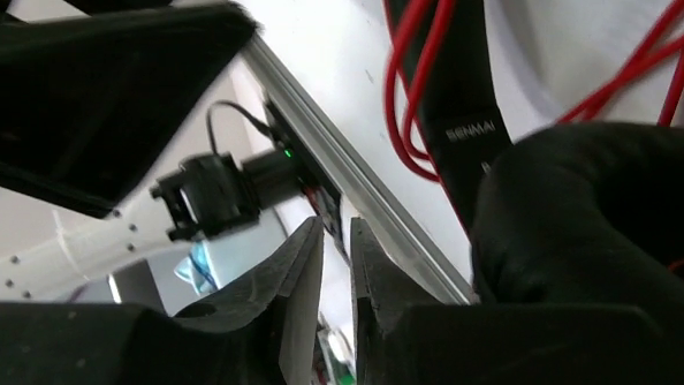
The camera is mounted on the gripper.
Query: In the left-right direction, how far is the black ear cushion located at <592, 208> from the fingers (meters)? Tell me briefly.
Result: 0.049 m to the right.
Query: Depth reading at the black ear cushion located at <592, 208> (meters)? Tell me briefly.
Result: The black ear cushion located at <592, 208> sits about 0.080 m away.
